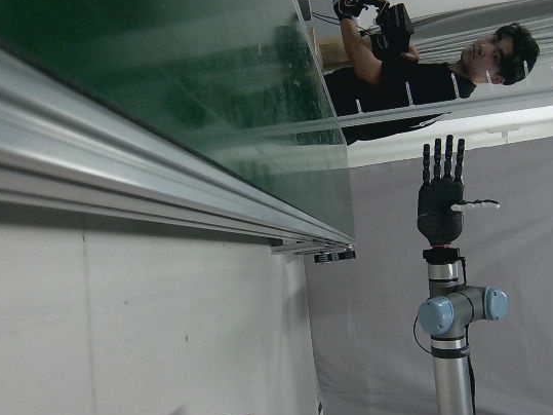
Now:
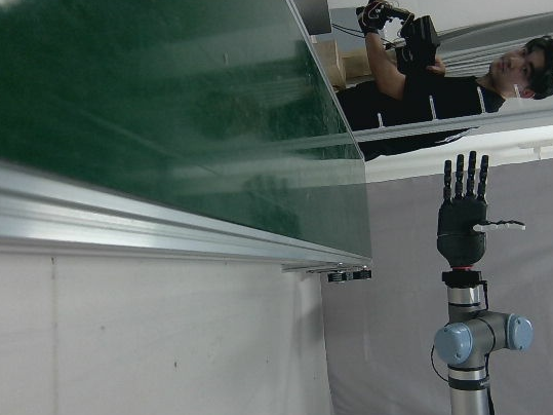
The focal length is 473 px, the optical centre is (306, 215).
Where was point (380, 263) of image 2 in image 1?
[362, 244]
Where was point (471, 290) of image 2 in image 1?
[450, 266]
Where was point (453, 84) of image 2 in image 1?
[428, 70]
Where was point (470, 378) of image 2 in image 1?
[452, 347]
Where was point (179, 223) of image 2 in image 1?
[241, 192]
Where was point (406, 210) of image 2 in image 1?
[386, 193]
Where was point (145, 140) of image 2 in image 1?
[221, 120]
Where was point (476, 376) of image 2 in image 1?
[457, 345]
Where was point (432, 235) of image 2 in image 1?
[411, 216]
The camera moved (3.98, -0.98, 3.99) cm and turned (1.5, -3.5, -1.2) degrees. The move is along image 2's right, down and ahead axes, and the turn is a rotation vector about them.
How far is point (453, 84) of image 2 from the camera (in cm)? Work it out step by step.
Match in image 1: (428, 70)
Lens distortion: small
Corrected for the turn = (428, 70) rotated by (-1.5, 3.5, 1.2) degrees = (461, 84)
Shift in x = 461 − 453 = 8 px, too small to triangulate
Depth ≈ 167.2 cm
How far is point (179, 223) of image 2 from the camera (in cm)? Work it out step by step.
Match in image 1: (241, 192)
Lens distortion: small
Corrected for the turn = (241, 192) rotated by (-1.5, 3.5, 1.2) degrees = (271, 203)
Shift in x = 271 − 179 = 92 px
Pixels from centre = 271 − 306 = -35 px
Depth = (focal length × move right − pixels from centre × move ahead) ÷ shift = (473 × 3.98 − (-35) × 3.99) ÷ 92 = (1882.54 − (-139.65)) ÷ 92 = 2022.19 ÷ 92 = 22.0 cm
